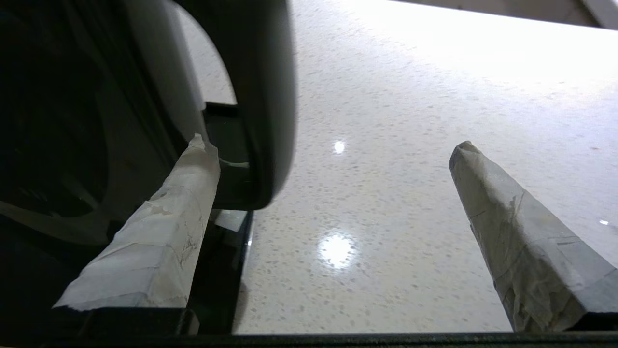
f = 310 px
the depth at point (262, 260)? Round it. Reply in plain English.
Point (262, 260) has a depth from the camera of 27 cm.
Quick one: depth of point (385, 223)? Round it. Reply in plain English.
The image puts point (385, 223) at a depth of 30 cm.
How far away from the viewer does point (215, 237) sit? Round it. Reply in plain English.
From where the picture was taken, point (215, 237) is about 26 cm away.
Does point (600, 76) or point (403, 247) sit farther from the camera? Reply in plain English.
Of point (600, 76) and point (403, 247), the one farther from the camera is point (600, 76).
